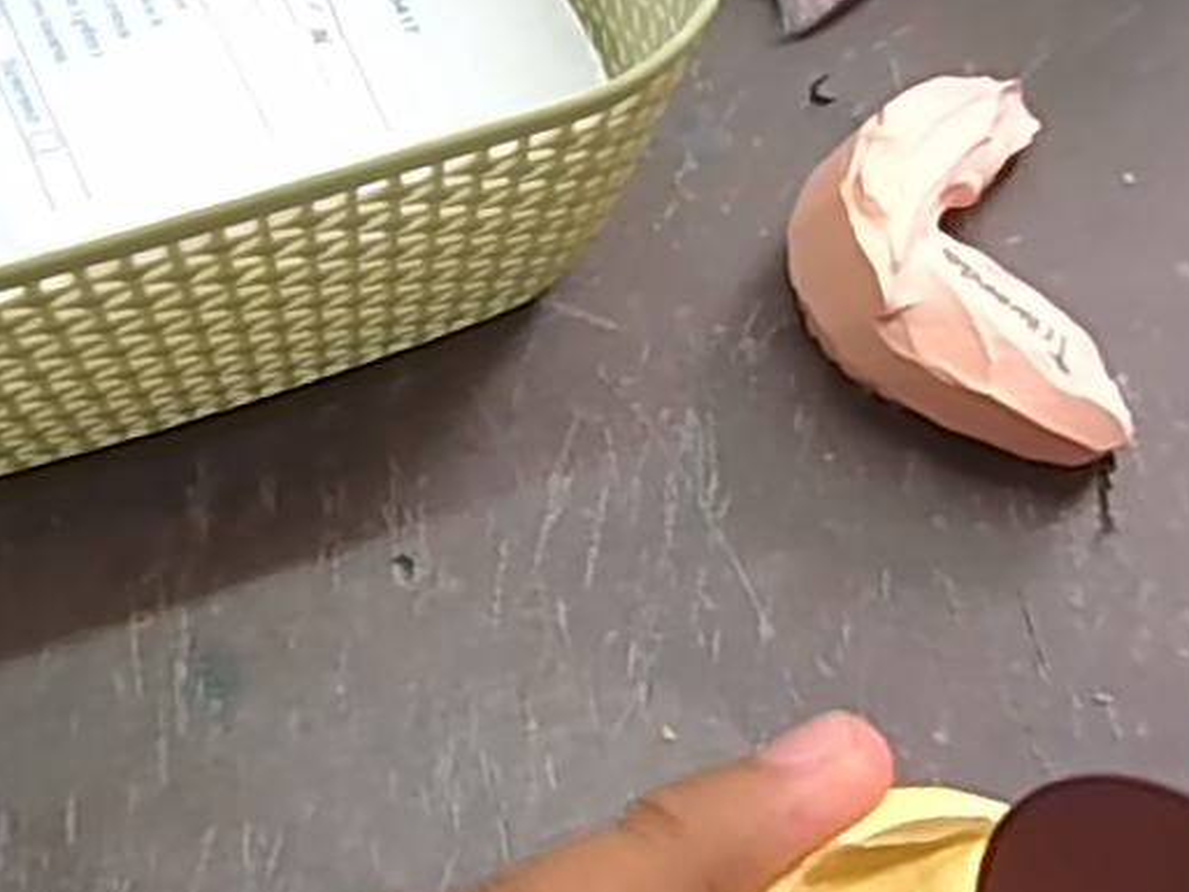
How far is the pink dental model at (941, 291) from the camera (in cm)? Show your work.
Edges: (935, 78), (1059, 469)
Real size: about 6.8 cm
Apparent size = sqrt((1059 - 935)^2 + (469 - 78)^2) = 410 px
Focal length: about 1450 px
Depth = focal length * real size / apparent size = 1450 * 6.8 / 410 = 24.0 cm
